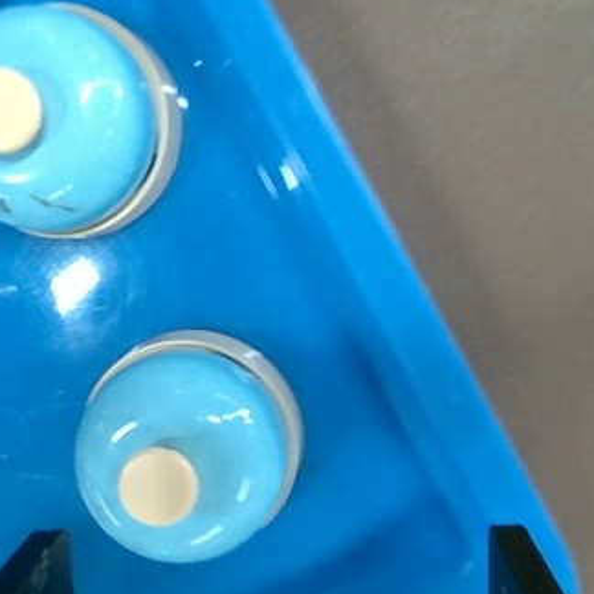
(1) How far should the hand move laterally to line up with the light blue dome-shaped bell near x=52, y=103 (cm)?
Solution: left: 5.5 centimeters
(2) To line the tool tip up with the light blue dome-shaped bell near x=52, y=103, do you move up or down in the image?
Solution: up
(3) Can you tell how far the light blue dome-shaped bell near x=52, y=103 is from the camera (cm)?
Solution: about 17.0 centimeters
